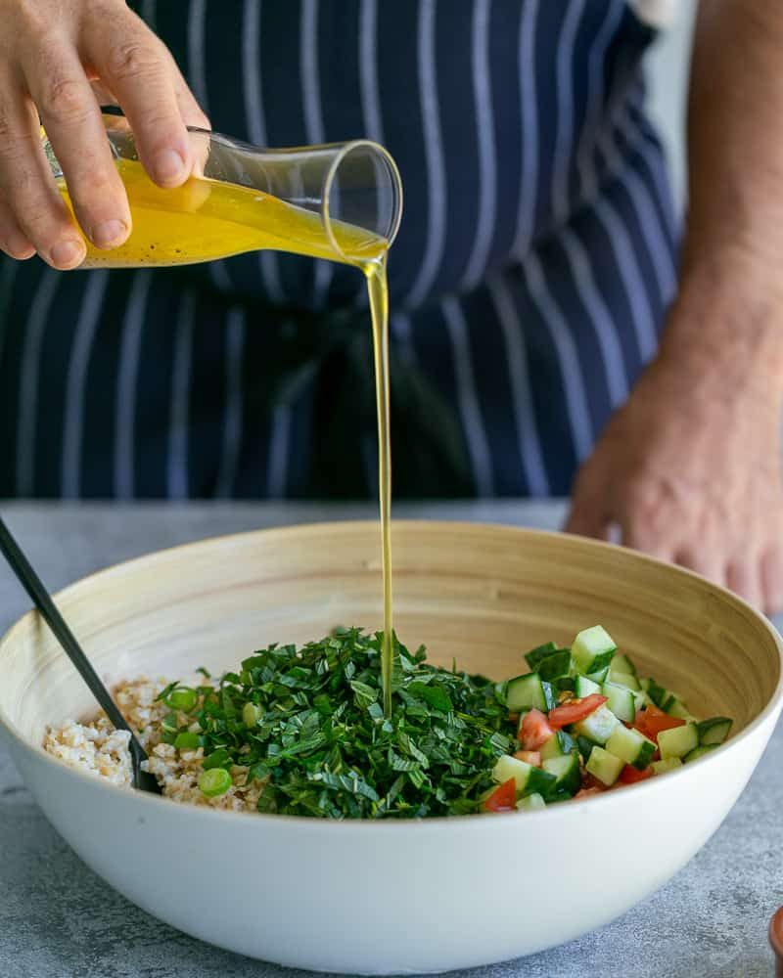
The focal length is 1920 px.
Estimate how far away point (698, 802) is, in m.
0.62
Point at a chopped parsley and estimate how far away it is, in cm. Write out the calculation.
Location: (349, 731)
Opposite edges: (161, 698), (511, 745)
Span in the image = √((511 − 161)² + (745 − 698)²) = 353 px
Physical span ≈ 13.0 cm
Depth = focal length × physical span ÷ span in the image = 1920 × 13.0 ÷ 353 = 70.7 cm
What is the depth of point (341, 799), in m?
0.67
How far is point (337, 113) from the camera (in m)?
1.02
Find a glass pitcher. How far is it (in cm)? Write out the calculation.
Location: (254, 201)
Opposite edges: (69, 204), (401, 199)
Span in the image = √((401 − 69)² + (204 − 199)²) = 332 px
Physical span ≈ 12.0 cm
Depth = focal length × physical span ÷ span in the image = 1920 × 12.0 ÷ 332 = 69.4 cm
